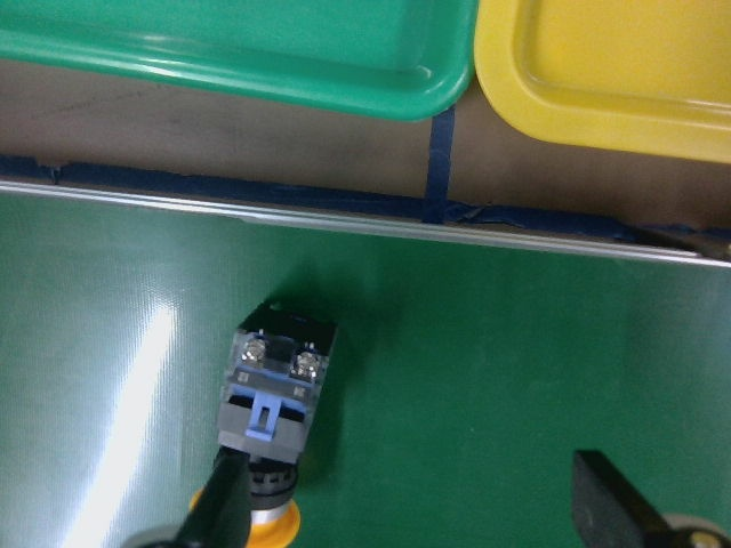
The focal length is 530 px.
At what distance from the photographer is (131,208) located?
18.0cm

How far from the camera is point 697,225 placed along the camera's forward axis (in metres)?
0.24

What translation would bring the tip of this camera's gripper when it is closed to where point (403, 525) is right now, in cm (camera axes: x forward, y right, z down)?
(4.3, 0.2, 3.9)

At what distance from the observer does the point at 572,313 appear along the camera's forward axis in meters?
0.18

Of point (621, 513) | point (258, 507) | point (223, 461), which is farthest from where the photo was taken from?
point (258, 507)

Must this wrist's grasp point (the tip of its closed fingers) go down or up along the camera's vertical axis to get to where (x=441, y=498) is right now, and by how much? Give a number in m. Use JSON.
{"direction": "down", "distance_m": 0.027}

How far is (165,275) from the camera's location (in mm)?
185

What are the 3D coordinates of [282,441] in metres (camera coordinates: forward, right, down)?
(0.169, -0.027, 0.053)

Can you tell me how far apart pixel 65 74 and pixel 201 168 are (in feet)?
0.24

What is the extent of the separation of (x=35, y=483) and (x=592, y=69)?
0.929ft

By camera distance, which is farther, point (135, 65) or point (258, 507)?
point (135, 65)

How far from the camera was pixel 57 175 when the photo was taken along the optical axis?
250 millimetres

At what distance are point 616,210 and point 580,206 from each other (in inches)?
0.64

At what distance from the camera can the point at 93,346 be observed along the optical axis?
19.3 cm

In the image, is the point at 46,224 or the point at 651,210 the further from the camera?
the point at 651,210

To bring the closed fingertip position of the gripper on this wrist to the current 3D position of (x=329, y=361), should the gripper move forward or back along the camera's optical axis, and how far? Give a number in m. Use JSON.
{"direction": "forward", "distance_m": 0.026}

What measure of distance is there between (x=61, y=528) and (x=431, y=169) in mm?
216

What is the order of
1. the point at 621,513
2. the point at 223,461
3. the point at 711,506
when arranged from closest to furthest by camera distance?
1. the point at 621,513
2. the point at 223,461
3. the point at 711,506

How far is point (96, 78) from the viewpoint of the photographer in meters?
0.24

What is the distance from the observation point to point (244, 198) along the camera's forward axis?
24.7 cm

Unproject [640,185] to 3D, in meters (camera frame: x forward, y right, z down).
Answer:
(0.239, 0.123, -0.040)

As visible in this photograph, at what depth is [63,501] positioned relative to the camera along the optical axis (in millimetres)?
209

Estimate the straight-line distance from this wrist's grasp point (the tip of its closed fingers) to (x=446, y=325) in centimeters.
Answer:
4.9

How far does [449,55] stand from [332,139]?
62 millimetres

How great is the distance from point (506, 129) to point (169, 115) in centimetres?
15.2

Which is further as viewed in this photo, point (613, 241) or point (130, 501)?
point (613, 241)

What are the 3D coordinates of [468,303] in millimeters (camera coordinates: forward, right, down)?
(181, 34, 10)
